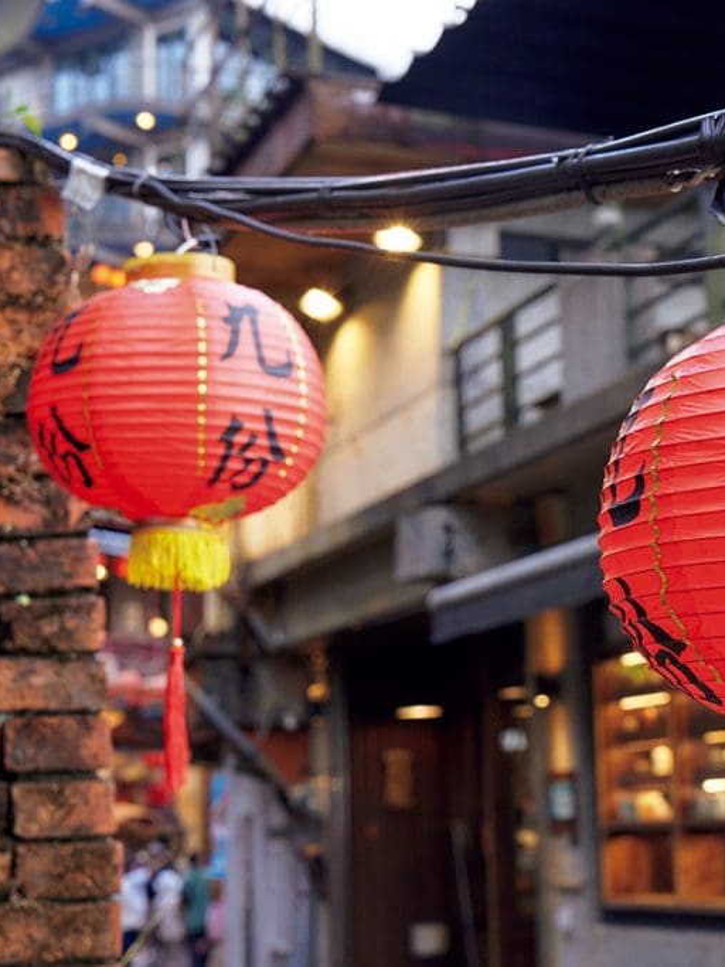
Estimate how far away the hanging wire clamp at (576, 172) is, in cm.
389.6
